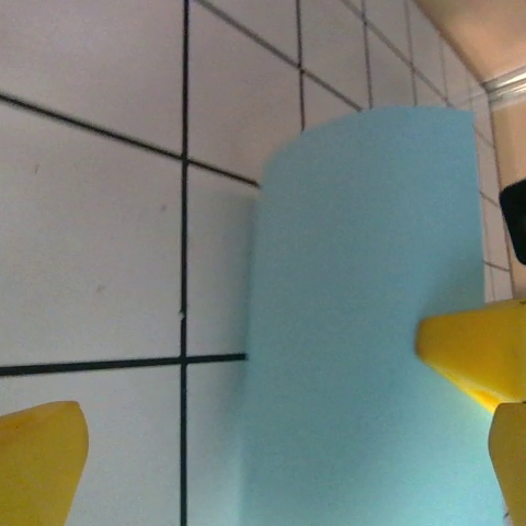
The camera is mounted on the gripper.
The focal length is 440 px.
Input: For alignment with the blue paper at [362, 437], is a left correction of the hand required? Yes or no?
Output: no
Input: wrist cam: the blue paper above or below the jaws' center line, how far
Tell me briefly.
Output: Target offset 5.8 centimetres down.
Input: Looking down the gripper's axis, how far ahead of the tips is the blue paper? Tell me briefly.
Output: About 4.8 centimetres.
